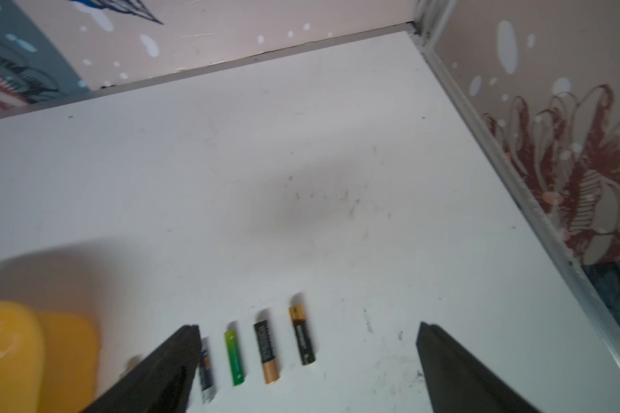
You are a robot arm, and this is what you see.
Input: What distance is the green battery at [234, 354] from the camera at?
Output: 21.4 centimeters
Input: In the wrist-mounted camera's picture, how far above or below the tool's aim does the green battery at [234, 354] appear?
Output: down 12.3 centimeters
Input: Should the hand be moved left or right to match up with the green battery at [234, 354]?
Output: left
